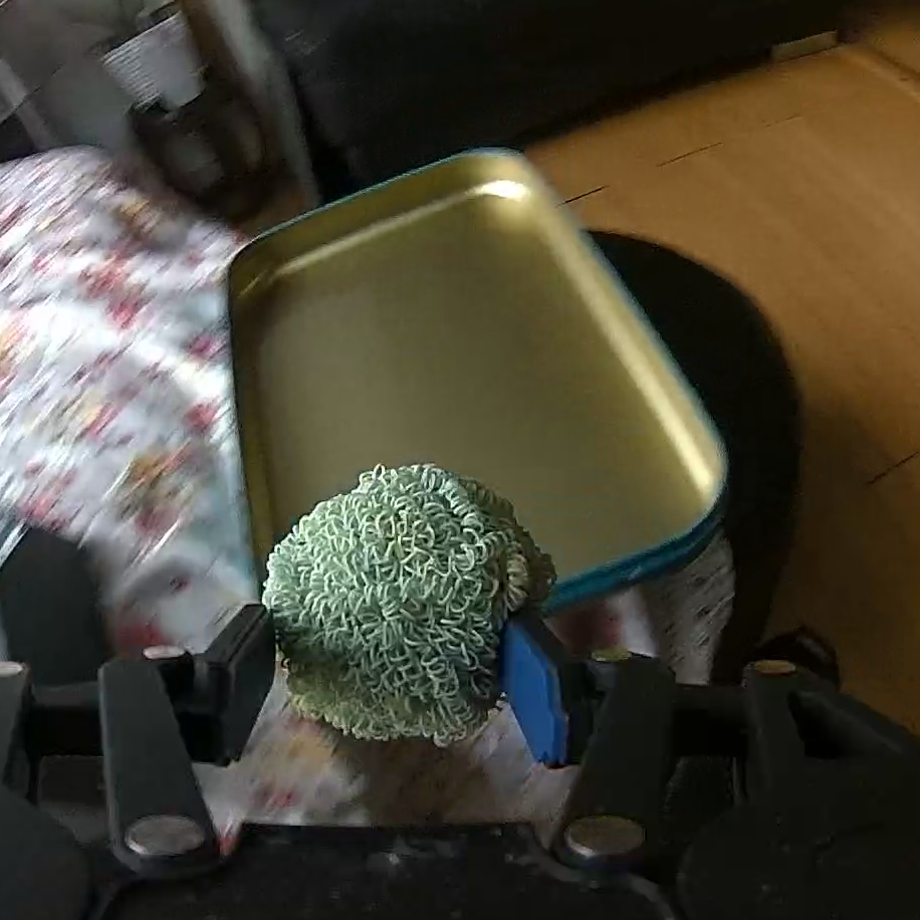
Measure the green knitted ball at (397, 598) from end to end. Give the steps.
Physical size ~ 5.5 cm
Edge pixels: (336, 727), (456, 476)
Apparent size = sqrt((456 - 336)**2 + (727 - 476)**2) = 278 px
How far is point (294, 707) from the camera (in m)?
0.297
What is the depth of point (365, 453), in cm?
36.7
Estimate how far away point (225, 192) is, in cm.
124.6
